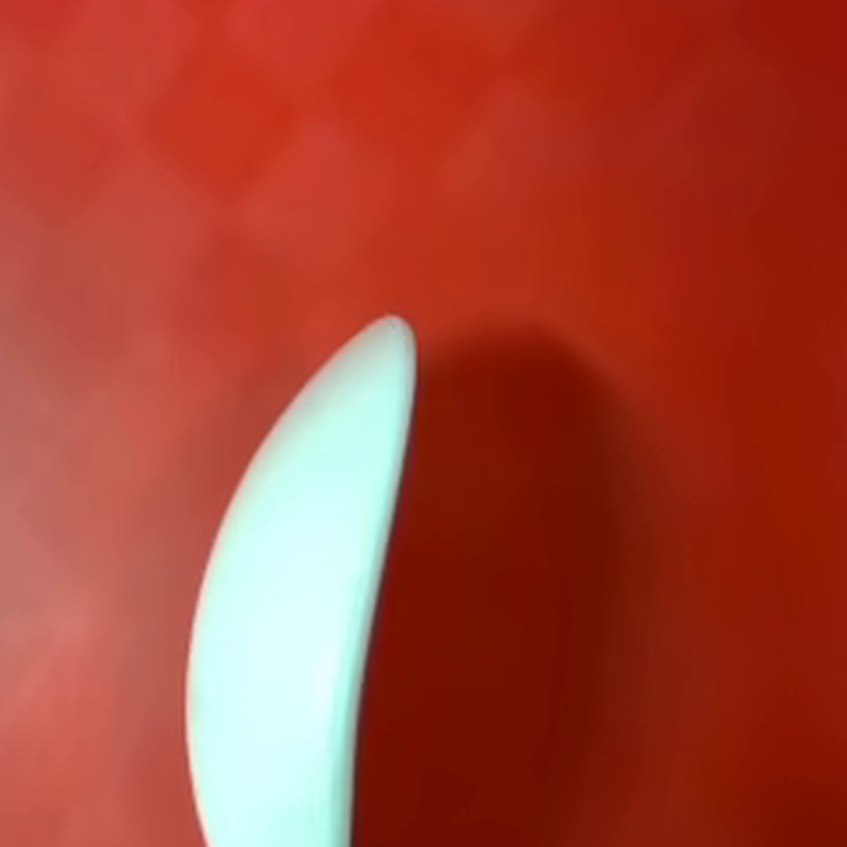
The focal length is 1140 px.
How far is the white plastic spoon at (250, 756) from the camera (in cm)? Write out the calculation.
Actual size ≈ 1.4 cm
Endpoints: (192, 749), (352, 769)
Size in the image = √((352 - 192)² + (769 - 749)²) = 161 px
Depth = focal length · actual size / size in the image = 1140 · 1.4 / 161 = 9.9 cm
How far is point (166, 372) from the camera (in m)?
0.111
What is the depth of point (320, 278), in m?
0.107
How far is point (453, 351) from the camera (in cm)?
10.5
